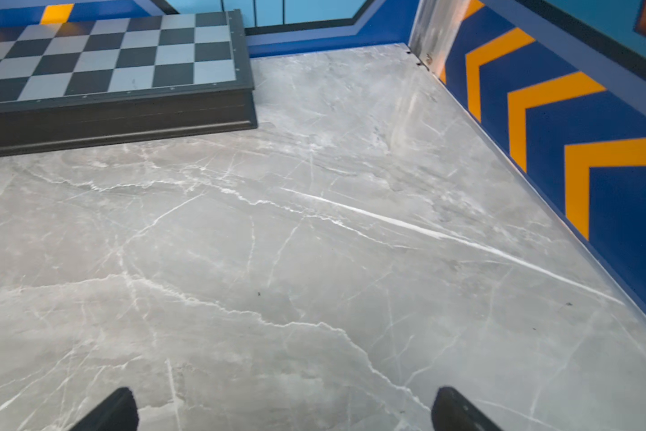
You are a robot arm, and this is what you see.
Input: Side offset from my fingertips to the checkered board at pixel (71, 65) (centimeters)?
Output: left by 20 cm
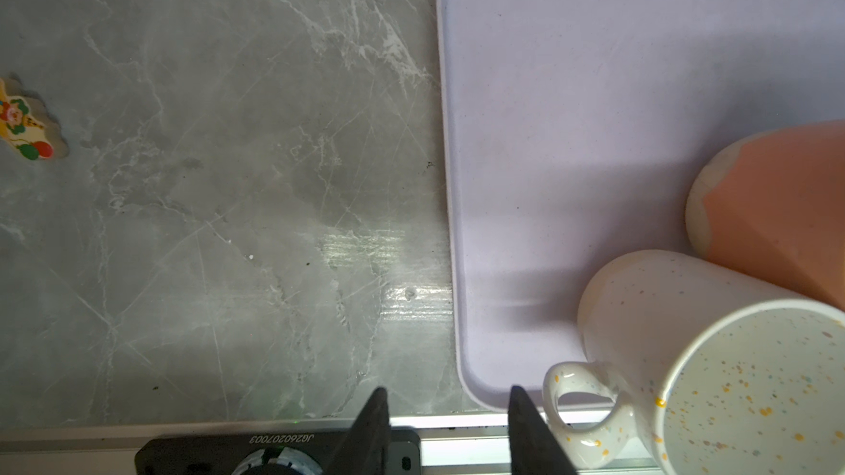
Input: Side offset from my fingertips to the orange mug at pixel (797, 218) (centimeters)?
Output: right by 14 cm
